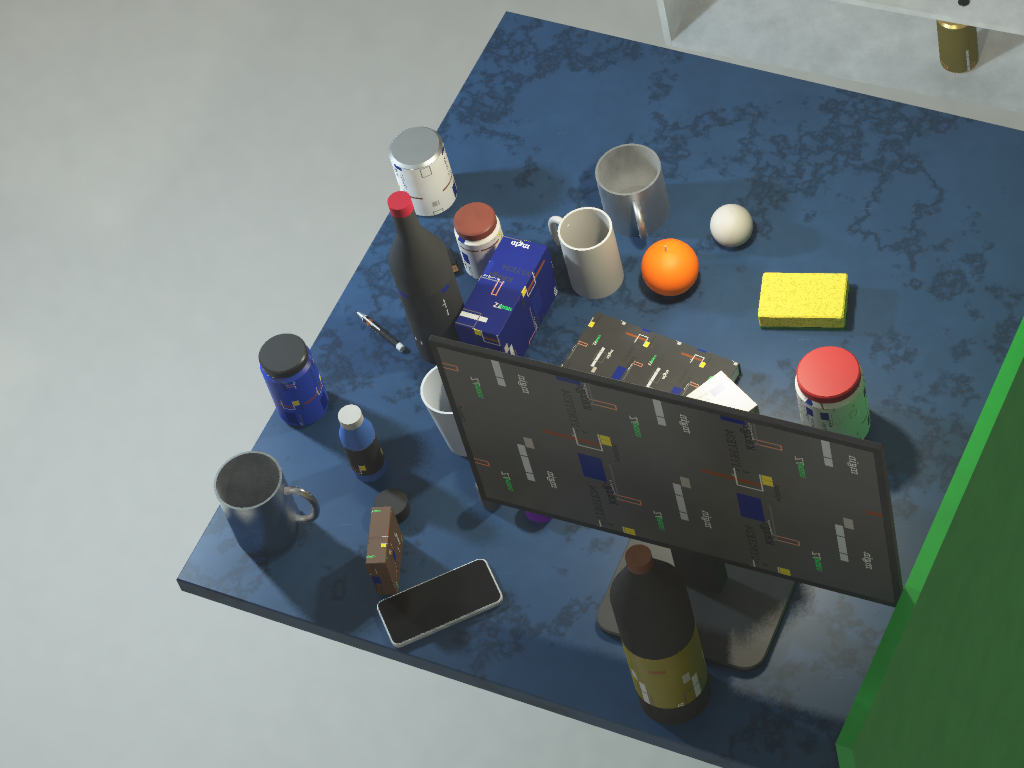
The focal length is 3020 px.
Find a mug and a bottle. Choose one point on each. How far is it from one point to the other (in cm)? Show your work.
Mug: at (589, 251), depth ≈ 389.4 cm
Bottle: at (660, 638), depth ≈ 342.6 cm
Gap across the image ≈ 46.5 cm
Depth gap = 389.4 - 342.6 = 46.8 cm
Straight-line distance = sqrt(gap across the image^2 + depth gap^2) = sqrt(46.5^2 + 46.8^2) = 66.0 cm
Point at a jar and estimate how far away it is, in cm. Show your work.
Pixel: (293, 379)
Opposite edges: (269, 389), (317, 369)
Span in pixels = sqrt((317 - 269)^2 + (389 - 369)^2) = 52 px
Real span ≈ 6.7 cm
Distance = focal length * real span / span in pixels = 3020 * 6.7 / 52 = 389.1 cm
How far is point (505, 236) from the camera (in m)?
3.940
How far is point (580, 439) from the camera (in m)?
3.474
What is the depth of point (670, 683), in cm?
350.8
